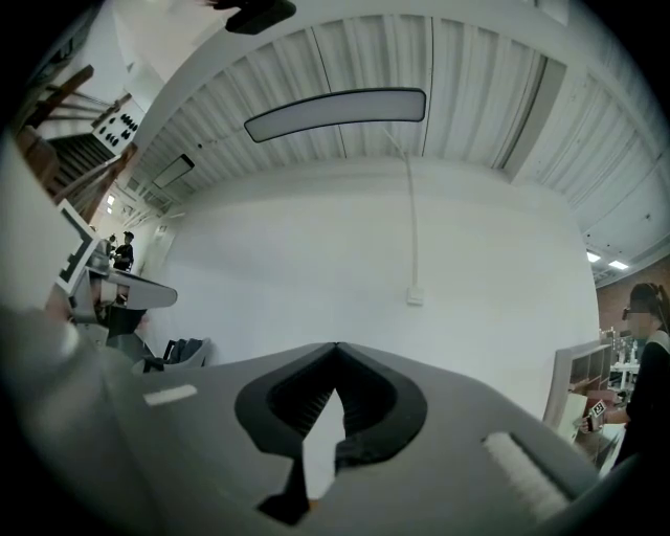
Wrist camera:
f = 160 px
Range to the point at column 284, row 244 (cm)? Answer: Roughly 108.4 centimeters from the viewpoint.
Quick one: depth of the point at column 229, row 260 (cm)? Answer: It's roughly 116.0 centimeters from the lens.
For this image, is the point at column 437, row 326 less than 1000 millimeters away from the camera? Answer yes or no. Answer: Yes
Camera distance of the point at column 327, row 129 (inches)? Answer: The depth is 42.3 inches.
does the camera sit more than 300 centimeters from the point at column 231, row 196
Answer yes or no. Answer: No
